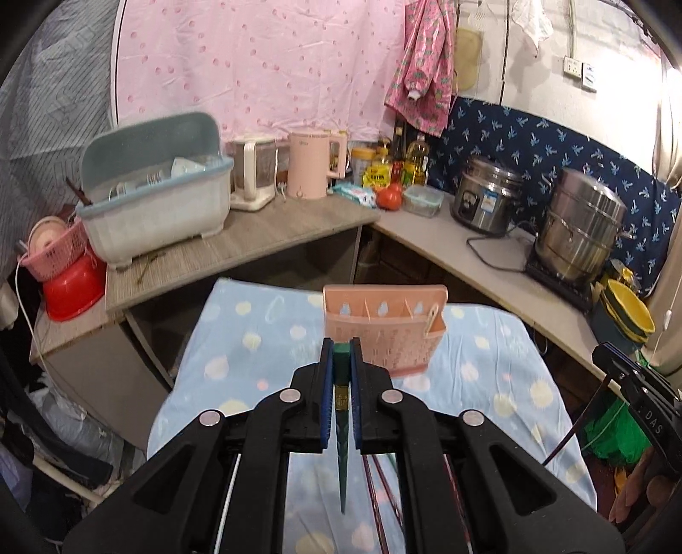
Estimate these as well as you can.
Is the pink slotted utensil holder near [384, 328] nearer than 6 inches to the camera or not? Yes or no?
No.

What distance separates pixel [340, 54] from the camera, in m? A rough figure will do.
0.77 meters.

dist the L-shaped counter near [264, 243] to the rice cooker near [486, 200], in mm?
742 millimeters.

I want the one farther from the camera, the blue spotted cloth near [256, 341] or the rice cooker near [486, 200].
The rice cooker.

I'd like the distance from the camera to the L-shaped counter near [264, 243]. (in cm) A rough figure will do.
62 centimeters.

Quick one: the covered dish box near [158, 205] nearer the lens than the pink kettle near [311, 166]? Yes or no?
Yes.

